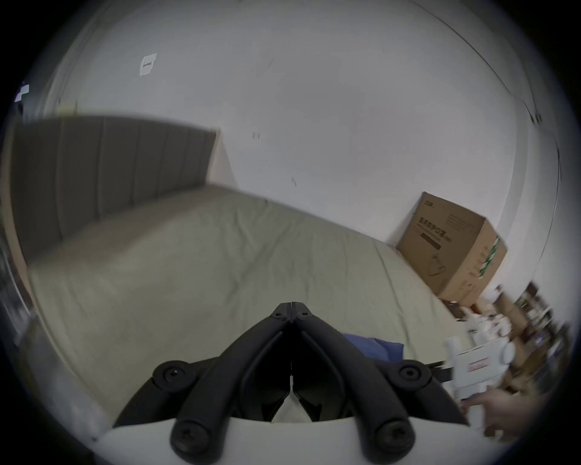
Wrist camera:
### how much further is the spot at pixel (398, 256) than the spot at pixel (231, 258) from the cam
A: 56.6 cm
B: 8.3 cm
C: 29.9 cm
D: 15.8 cm
A

### I need the actual distance from the spot at pixel (287, 207) to the spot at pixel (165, 356), not the on-screen one.
A: 99.7 cm
B: 179.7 cm
C: 323.9 cm
D: 55.3 cm
A

### Which has the larger distance to the camera, the spot at pixel (165, 356) or the spot at pixel (428, 183)?
A: the spot at pixel (165, 356)
B: the spot at pixel (428, 183)
B

### Can you measure the spot at pixel (428, 183) to the spot at pixel (419, 171)?
A: 85.8 cm
B: 45.2 cm
C: 23.8 cm
D: 12.6 cm
D

### From where this photo was taken, how far away is the spot at pixel (419, 171)?
A: 170.4 cm
B: 97.3 cm
B

